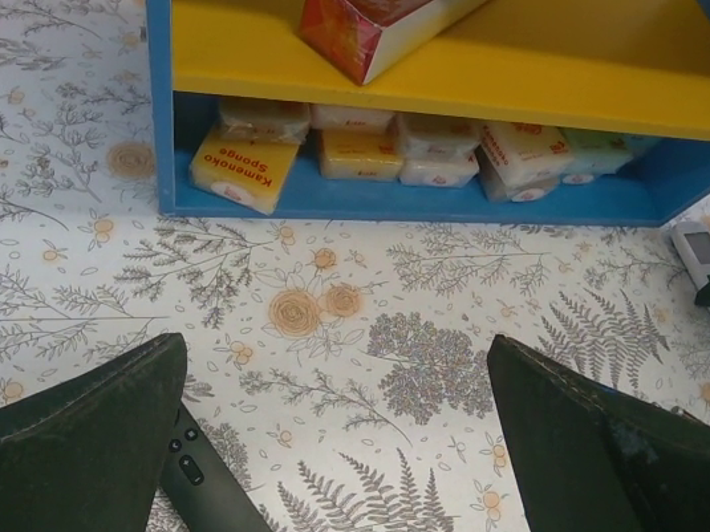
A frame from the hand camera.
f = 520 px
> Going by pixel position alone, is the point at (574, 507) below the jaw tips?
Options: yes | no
yes
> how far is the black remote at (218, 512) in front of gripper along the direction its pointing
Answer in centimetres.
1.2 centimetres.
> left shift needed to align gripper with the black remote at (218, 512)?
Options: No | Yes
Yes
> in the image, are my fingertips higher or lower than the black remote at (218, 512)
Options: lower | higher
higher
